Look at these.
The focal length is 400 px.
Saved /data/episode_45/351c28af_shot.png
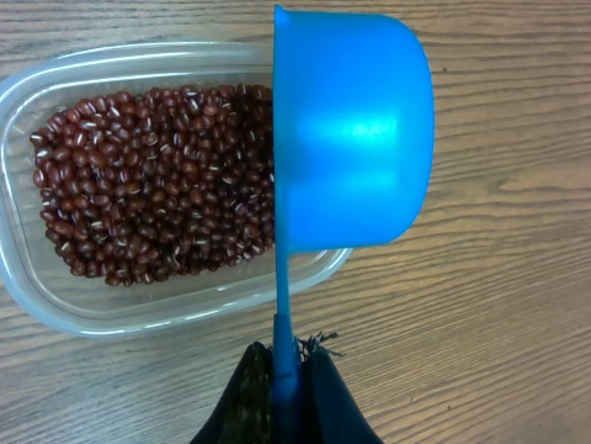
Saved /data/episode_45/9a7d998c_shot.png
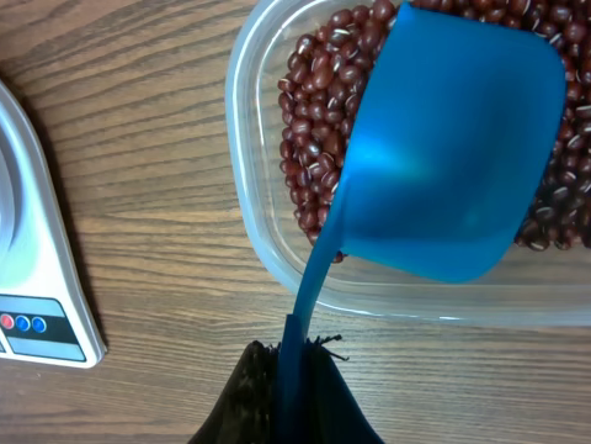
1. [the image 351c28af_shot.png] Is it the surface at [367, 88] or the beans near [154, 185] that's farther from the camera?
The beans near [154, 185] is further.
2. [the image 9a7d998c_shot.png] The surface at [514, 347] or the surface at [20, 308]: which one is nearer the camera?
It looks like the surface at [514, 347] is nearer.
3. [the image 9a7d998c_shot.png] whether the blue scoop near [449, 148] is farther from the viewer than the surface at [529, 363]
no
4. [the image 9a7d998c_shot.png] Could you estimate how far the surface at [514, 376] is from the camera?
Close to 0.216m.
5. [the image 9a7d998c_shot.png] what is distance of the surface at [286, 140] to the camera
I'd estimate 0.155m.
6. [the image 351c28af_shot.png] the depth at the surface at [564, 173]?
Somewhere near 0.352m.
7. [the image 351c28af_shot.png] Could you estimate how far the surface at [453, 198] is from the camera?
Estimated at 0.313m.
